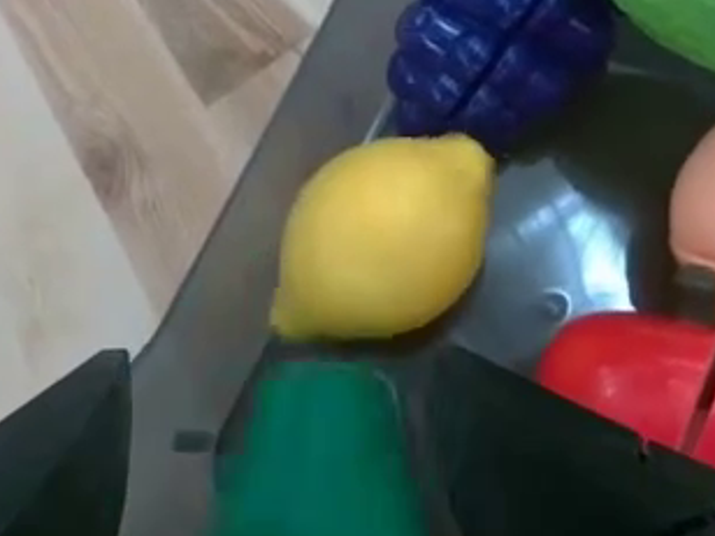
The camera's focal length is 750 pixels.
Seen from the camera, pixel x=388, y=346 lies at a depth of 20 cm.
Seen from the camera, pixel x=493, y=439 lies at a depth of 9 cm.
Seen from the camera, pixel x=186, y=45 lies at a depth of 23 cm.
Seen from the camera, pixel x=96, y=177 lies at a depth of 23 cm.
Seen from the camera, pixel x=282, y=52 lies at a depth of 23 cm.
